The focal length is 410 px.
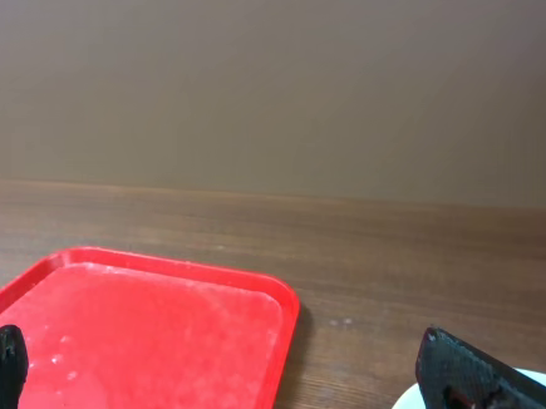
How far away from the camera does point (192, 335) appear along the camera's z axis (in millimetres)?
362

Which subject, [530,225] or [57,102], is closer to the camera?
[530,225]

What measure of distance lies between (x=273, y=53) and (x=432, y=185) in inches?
11.52

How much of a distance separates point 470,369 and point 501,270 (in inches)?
17.32

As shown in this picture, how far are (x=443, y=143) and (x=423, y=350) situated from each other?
53.4cm

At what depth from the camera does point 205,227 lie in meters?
0.551

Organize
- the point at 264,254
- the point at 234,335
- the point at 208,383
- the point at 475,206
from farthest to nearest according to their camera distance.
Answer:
the point at 475,206
the point at 264,254
the point at 234,335
the point at 208,383

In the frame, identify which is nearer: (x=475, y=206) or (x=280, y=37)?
(x=280, y=37)

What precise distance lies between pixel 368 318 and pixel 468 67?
1.144 ft

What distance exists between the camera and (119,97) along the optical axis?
24.41 inches

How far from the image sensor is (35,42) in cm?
60.0

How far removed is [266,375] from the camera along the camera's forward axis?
12.77 inches

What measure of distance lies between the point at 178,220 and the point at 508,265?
1.323 feet

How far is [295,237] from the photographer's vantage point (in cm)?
52.8

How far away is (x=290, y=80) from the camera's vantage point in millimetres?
574

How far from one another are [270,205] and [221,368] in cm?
32.0

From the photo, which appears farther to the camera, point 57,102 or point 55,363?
point 57,102

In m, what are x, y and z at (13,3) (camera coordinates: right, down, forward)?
(-0.404, -0.314, 0.578)

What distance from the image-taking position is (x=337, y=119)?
23.18 inches

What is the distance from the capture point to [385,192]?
62.6 cm

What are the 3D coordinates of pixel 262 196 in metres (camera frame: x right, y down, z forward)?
(-0.018, -0.013, 0.648)

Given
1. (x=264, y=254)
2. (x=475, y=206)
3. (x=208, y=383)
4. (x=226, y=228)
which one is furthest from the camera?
(x=475, y=206)

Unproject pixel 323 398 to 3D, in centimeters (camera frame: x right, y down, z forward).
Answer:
(3.6, 14.4, 31.1)
